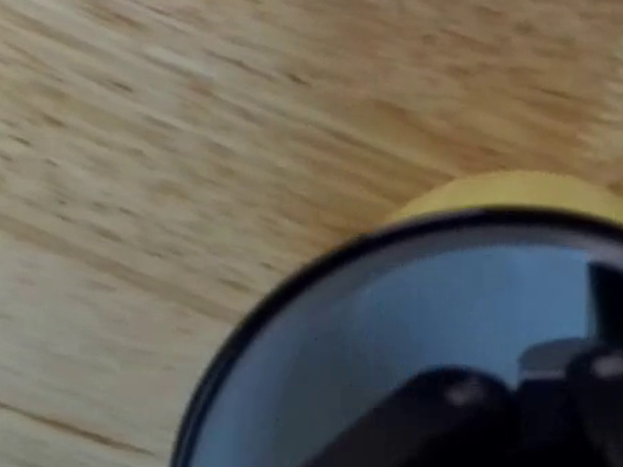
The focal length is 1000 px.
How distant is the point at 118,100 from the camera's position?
0.753 feet

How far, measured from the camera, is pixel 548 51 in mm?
207

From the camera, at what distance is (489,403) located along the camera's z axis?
11.5cm

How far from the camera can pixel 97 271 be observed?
240 millimetres

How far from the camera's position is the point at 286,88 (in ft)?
0.725

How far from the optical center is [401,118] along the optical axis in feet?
0.713

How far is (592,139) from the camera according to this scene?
210 millimetres

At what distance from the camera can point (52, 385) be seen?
24.8cm

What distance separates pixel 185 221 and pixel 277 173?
0.023m

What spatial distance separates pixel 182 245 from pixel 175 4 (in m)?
0.052

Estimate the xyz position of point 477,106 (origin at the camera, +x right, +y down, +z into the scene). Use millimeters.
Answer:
(35, -27, 213)

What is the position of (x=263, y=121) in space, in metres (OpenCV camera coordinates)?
(-0.010, -0.024, 0.224)

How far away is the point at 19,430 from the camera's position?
0.252 metres

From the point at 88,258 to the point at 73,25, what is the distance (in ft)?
0.167

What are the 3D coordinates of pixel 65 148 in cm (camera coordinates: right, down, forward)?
(-5.2, -1.9, 23.4)

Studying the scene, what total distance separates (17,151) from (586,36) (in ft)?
0.412
